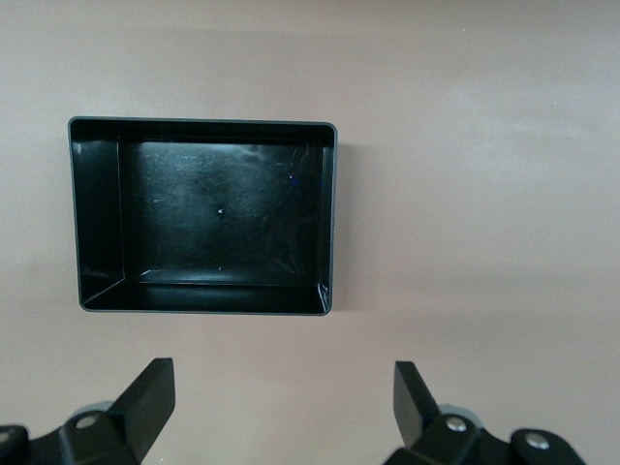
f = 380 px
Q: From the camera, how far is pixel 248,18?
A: The depth of pixel 248,18 is 0.525 m.
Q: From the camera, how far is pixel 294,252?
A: The depth of pixel 294,252 is 0.570 m.
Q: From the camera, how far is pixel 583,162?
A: The depth of pixel 583,162 is 0.558 m.
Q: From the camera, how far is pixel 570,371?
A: The depth of pixel 570,371 is 0.599 m.
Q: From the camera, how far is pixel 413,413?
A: The depth of pixel 413,413 is 0.118 m.
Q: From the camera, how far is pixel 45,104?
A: The depth of pixel 45,104 is 0.537 m.
